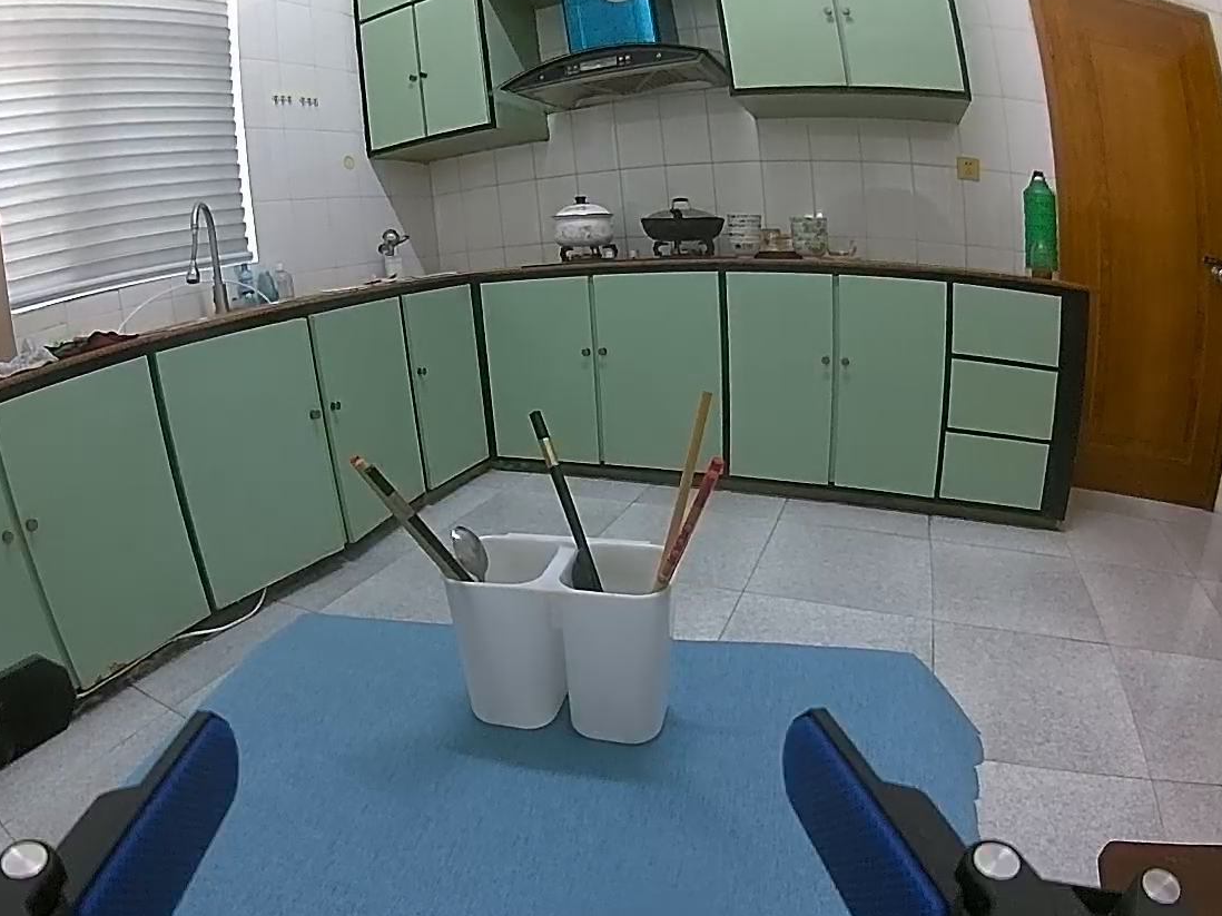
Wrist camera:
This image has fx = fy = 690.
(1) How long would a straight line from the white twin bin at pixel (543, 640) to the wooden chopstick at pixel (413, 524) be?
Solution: Looks like 113 mm.
